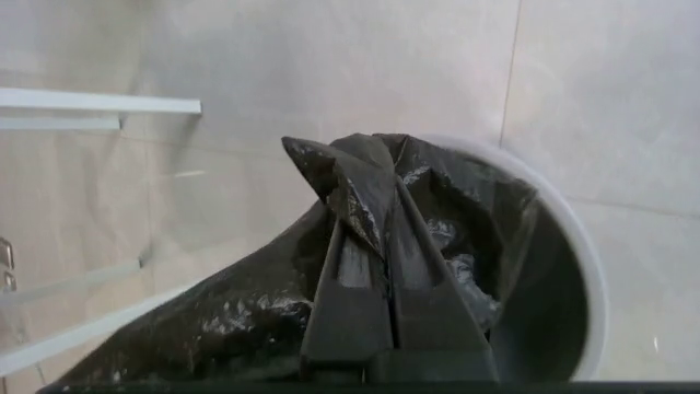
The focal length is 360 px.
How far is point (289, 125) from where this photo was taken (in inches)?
22.70

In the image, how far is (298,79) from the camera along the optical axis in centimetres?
55.9

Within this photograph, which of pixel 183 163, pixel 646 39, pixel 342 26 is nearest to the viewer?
pixel 646 39

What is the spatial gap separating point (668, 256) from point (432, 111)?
0.976 ft

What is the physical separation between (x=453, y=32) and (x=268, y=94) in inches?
12.29

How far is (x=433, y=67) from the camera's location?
448 mm

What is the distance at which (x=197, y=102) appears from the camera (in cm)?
69.1

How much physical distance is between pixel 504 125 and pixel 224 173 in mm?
492

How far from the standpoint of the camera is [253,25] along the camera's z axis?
600 millimetres

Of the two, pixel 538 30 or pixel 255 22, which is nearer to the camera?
pixel 538 30

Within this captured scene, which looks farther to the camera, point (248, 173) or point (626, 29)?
point (248, 173)

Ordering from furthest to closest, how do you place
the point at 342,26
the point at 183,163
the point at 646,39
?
1. the point at 183,163
2. the point at 342,26
3. the point at 646,39

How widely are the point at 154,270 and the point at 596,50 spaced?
921 millimetres

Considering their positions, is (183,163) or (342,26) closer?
(342,26)

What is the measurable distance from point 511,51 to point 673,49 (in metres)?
0.148

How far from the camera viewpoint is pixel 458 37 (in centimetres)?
42.9

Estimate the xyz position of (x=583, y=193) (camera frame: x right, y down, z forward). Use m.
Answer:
(0.268, -0.005, 0.400)

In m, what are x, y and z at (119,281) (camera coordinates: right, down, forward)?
(-0.595, 0.220, 0.910)

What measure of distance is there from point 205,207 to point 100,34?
1.780ft

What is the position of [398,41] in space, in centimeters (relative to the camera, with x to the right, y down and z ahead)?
(6.7, -20.7, 46.8)

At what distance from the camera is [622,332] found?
381mm

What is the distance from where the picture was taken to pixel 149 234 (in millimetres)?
827

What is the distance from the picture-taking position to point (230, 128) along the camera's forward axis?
0.653 m
